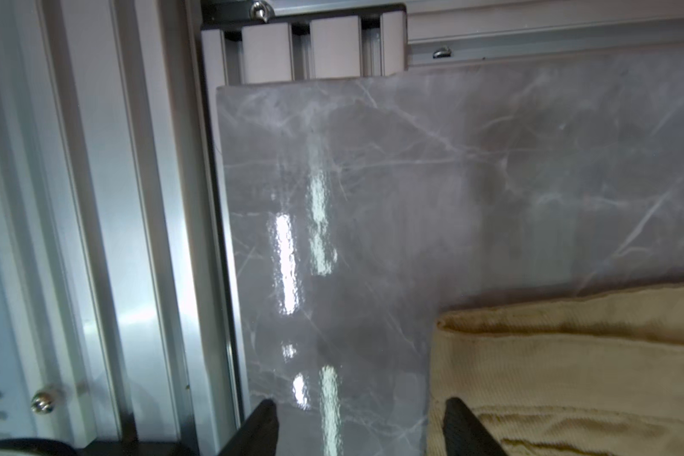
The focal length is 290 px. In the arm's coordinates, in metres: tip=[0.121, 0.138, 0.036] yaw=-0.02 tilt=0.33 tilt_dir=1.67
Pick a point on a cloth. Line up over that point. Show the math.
Cloth: pixel (624, 390)
Spot straight below the gripper: (366, 369)
Error right in the image ≈ 0.098 m
Error up in the image ≈ -0.001 m
Image right, in the arm's axes = (cos(yaw), sin(yaw)) = (cos(-0.02), sin(-0.02)) = (1.000, -0.020)
Image up, in the arm's axes = (-sin(yaw), cos(yaw)) = (0.020, 1.000)
Move = error right × image right + error up × image up = 0.098 × (1.000, -0.020) + (-0.001) × (0.020, 1.000) = (0.098, -0.003) m
New position = tip + move = (0.121, 0.138) + (0.098, -0.003) = (0.219, 0.135) m
Distance to move = √(0.098² + (-0.003)²) = 0.098 m
Lined up before moving (within 0.02 m)? 0.098 ≥ 0.02, so no
